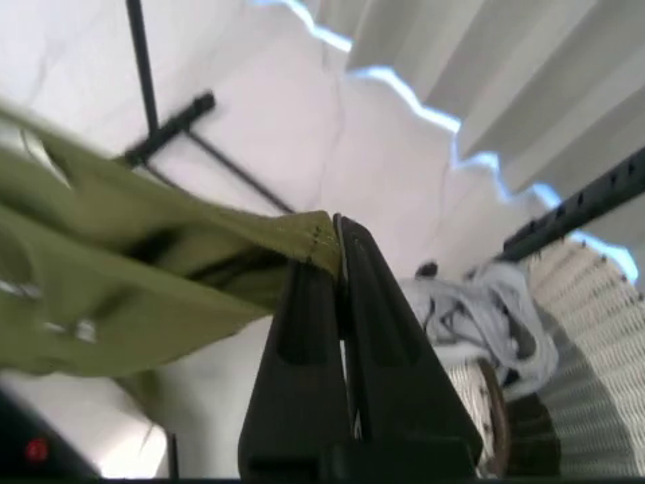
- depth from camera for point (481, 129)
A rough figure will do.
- ~121 centimeters.
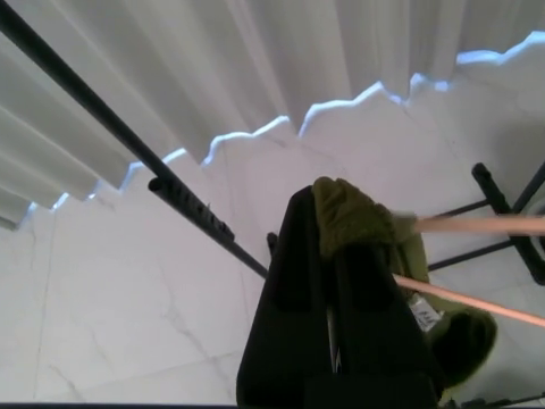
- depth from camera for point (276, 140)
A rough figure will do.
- ~146 centimeters.
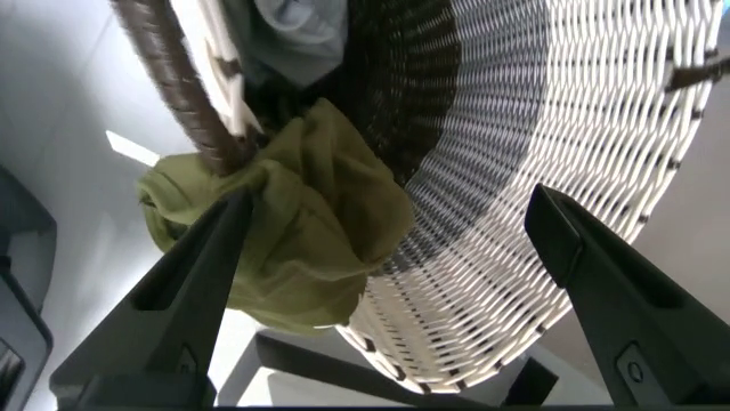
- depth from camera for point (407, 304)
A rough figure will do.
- ~37 centimeters.
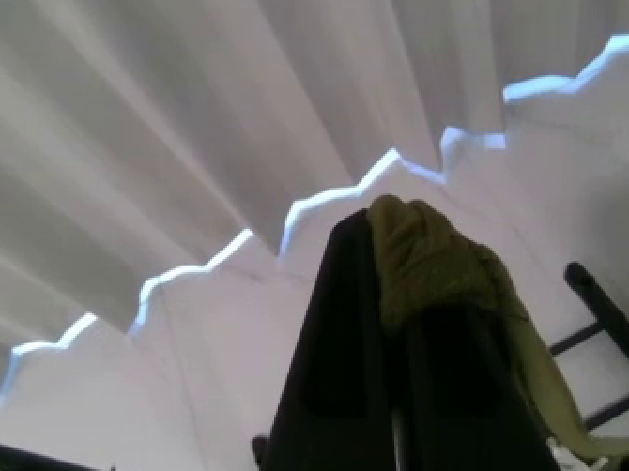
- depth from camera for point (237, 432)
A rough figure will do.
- ~127 centimeters.
